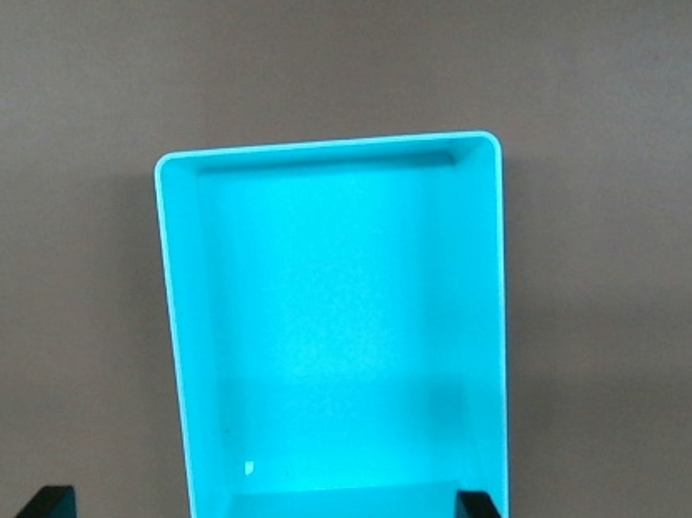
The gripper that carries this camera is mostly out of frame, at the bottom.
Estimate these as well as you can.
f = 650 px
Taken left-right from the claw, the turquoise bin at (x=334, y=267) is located 1.3 inches right.
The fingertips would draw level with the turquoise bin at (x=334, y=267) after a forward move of 15.7 inches.
